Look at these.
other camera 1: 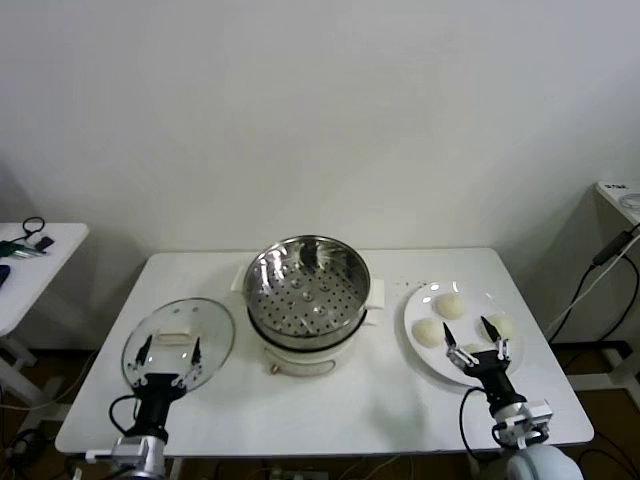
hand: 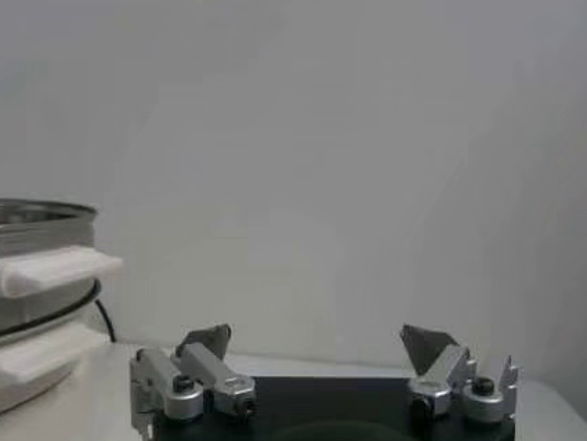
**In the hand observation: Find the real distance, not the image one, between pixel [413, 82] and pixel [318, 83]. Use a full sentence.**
The straight-line distance between pixel [413, 82] and pixel [318, 83] is 122 mm.

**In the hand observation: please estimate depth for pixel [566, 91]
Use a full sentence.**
Measured from the camera, pixel [566, 91] is 554 mm away.

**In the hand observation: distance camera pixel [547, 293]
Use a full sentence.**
As far as I can tell, pixel [547, 293] is 584 mm from the camera.

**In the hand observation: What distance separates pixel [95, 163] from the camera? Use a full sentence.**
Pixel [95, 163] has a depth from the camera of 659 mm.

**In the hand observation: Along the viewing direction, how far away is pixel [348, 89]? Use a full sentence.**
Pixel [348, 89] is at a depth of 592 mm.

